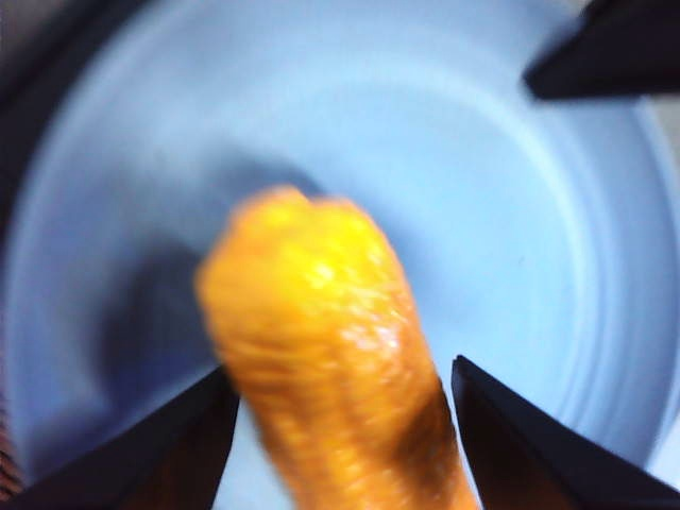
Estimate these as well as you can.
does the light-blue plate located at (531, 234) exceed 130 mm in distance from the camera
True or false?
True
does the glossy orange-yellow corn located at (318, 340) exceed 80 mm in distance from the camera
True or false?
True
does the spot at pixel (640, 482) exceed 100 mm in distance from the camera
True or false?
False
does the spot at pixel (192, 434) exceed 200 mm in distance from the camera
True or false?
False
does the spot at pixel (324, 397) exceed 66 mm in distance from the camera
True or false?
True
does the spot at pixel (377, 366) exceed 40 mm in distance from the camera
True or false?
True
